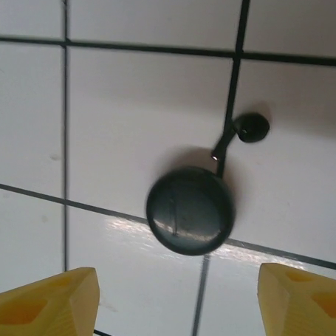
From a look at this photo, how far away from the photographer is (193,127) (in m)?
0.159

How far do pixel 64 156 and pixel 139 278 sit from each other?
94mm

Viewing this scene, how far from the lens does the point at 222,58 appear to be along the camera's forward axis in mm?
146

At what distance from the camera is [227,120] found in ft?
0.499

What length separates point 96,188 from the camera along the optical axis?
0.187 m

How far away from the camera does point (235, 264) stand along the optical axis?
6.64 inches

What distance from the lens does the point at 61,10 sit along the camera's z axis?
168 mm

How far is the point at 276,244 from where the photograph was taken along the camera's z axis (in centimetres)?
15.8

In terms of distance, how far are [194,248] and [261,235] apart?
39 mm

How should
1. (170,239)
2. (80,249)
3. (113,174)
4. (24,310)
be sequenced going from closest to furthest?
(24,310)
(170,239)
(113,174)
(80,249)

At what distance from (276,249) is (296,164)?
0.160 ft

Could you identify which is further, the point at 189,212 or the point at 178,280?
the point at 178,280

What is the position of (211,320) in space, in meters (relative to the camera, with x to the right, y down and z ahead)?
(0.028, 0.097, 0.183)

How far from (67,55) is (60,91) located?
0.022 metres

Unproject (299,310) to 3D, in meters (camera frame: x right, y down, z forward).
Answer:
(0.029, 0.031, 0.063)

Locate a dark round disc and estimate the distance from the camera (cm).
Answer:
(190, 209), 15.0 cm

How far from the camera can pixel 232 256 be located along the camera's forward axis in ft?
0.552

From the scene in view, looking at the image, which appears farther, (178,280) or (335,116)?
(178,280)
